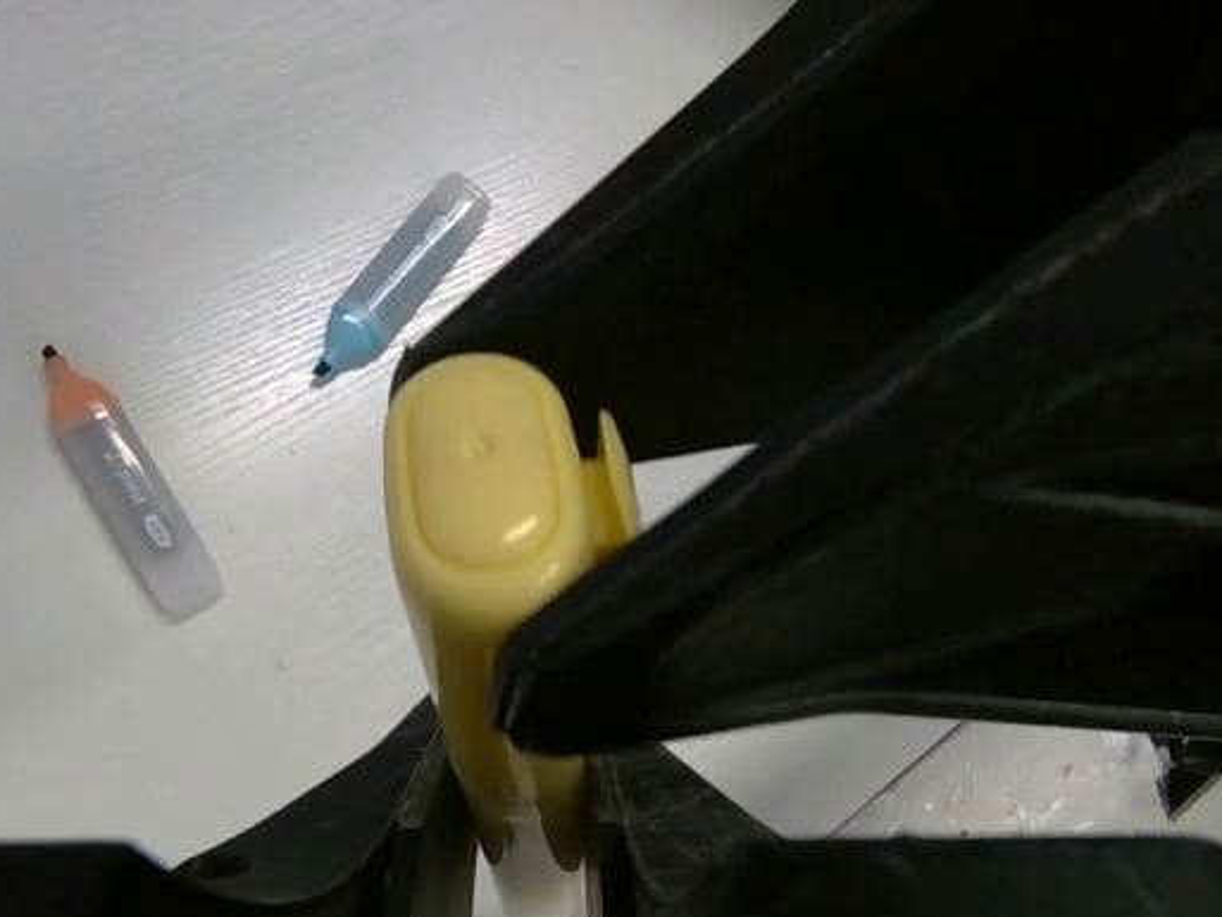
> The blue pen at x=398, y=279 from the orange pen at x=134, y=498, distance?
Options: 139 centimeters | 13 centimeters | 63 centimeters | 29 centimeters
13 centimeters
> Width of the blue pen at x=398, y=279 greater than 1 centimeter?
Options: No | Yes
Yes
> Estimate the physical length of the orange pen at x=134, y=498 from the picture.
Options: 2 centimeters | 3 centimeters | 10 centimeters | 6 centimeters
10 centimeters
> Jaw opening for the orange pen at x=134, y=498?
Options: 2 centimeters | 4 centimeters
2 centimeters
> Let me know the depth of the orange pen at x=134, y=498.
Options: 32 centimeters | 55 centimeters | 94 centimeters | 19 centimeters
32 centimeters
